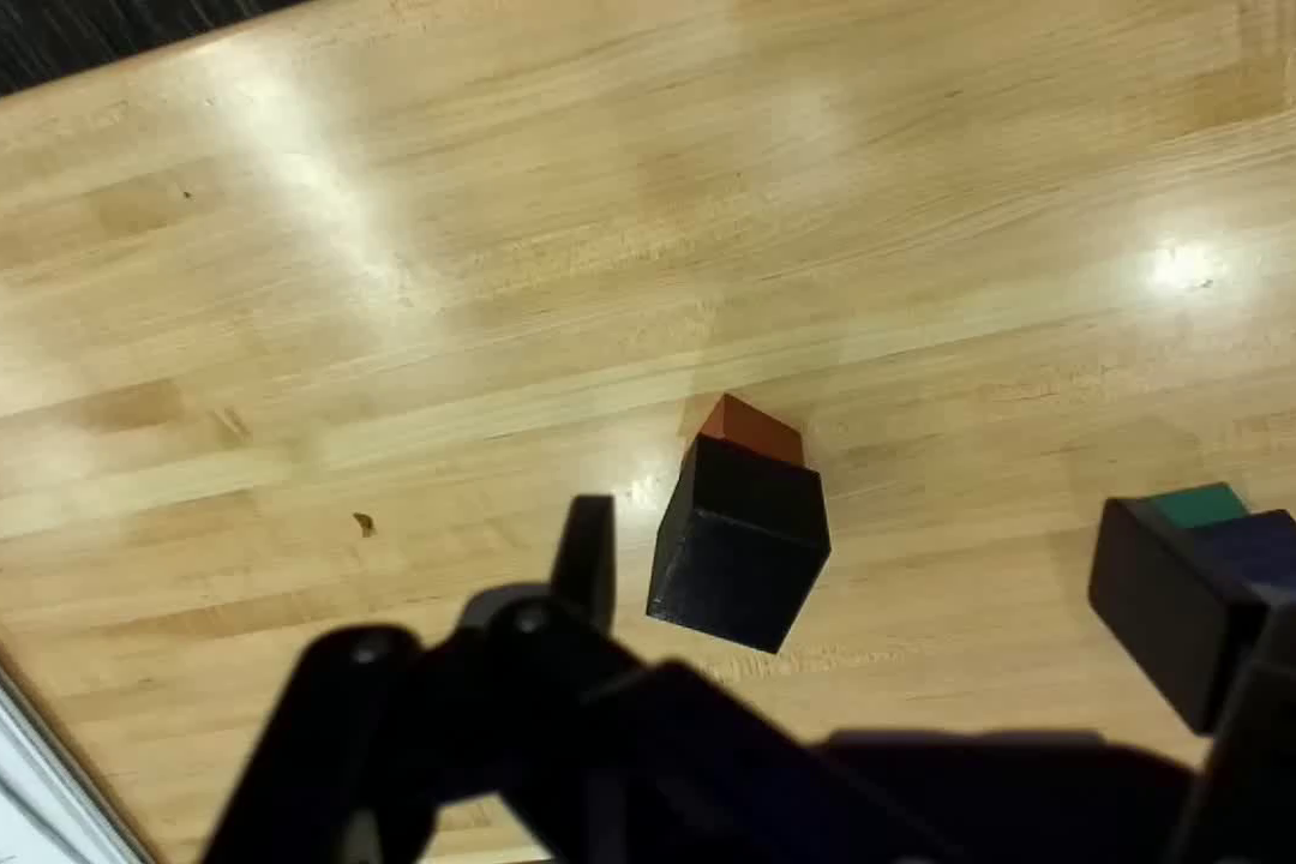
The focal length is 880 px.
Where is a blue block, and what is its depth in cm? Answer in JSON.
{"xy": [1263, 544], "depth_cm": 43.1}
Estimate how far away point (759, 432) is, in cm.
46.7
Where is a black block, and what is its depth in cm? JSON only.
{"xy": [739, 556], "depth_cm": 39.4}
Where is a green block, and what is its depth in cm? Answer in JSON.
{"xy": [1199, 505], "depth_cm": 47.9}
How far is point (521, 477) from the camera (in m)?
0.522
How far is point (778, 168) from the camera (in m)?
0.430
